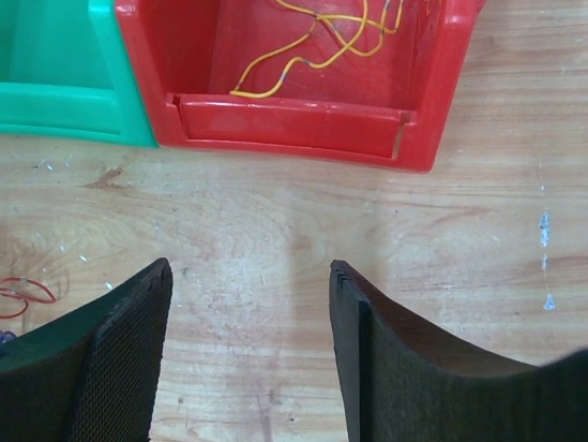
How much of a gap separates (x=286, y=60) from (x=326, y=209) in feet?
0.250

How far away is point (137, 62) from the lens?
0.174 m

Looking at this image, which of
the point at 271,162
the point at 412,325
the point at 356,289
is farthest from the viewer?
the point at 271,162

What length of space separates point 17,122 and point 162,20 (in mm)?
95

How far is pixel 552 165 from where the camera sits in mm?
209

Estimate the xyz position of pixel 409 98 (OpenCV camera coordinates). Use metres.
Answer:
(0.053, -0.056, 0.212)

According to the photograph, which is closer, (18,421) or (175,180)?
(18,421)

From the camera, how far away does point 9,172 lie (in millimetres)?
253

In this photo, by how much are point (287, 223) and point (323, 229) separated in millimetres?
18

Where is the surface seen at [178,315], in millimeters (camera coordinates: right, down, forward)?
(-60, 49, 235)

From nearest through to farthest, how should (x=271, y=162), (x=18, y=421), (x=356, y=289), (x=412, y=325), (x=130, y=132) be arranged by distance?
(x=18, y=421) → (x=412, y=325) → (x=356, y=289) → (x=130, y=132) → (x=271, y=162)

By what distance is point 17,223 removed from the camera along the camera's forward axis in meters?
0.251

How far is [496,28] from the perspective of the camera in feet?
0.703

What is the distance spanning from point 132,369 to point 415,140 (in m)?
0.129

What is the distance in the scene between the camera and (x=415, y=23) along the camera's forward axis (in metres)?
0.217

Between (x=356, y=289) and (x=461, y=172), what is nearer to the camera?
(x=356, y=289)

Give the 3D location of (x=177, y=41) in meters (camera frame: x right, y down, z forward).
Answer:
(-0.049, -0.076, 0.190)

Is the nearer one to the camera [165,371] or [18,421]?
[18,421]

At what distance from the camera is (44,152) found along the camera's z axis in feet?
0.818

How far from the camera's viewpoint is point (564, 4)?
0.690 feet

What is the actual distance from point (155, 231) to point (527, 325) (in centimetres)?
18.3

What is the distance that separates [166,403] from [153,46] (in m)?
0.173

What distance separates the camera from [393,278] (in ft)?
0.718
